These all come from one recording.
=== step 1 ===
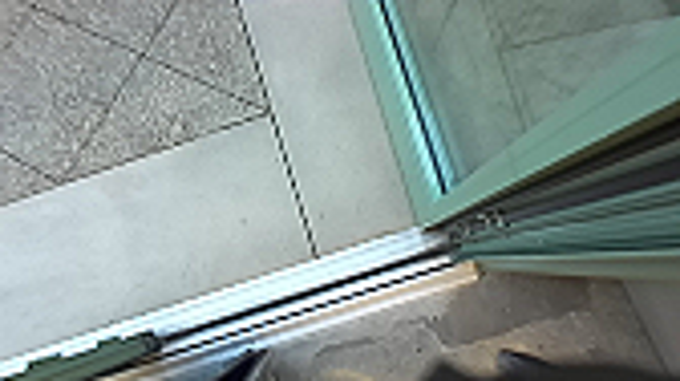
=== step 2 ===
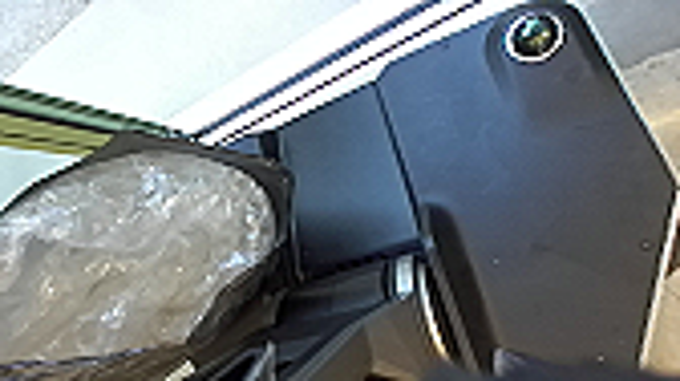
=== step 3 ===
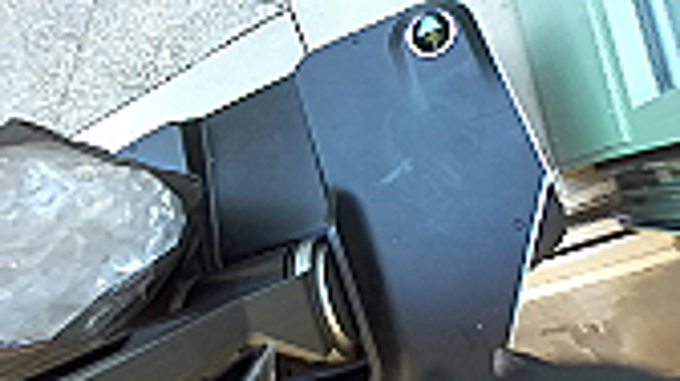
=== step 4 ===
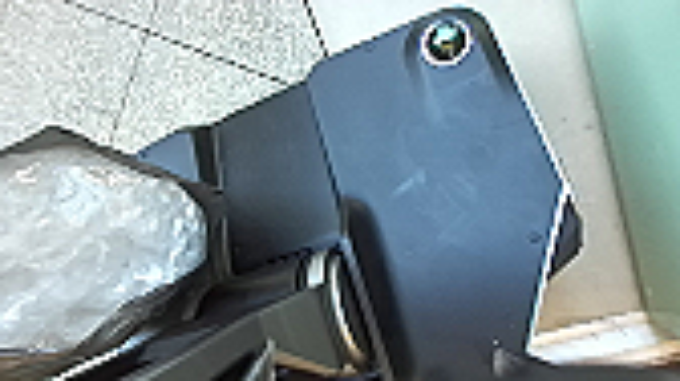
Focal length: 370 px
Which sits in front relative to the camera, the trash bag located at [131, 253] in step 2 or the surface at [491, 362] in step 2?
trash bag located at [131, 253] in step 2
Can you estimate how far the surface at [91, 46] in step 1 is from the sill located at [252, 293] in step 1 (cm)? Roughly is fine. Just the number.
101
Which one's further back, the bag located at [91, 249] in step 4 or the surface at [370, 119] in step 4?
surface at [370, 119] in step 4
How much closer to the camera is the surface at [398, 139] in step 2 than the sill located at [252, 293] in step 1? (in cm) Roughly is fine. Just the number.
64
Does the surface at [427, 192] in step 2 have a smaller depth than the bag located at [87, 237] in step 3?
No
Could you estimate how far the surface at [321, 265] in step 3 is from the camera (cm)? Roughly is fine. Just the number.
35
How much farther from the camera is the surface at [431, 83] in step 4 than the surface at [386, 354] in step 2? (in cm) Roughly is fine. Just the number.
13
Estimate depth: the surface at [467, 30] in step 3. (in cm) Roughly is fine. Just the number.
41
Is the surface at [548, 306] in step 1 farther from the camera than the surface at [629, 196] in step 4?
Yes
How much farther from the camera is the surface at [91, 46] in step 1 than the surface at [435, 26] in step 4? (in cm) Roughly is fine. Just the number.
82
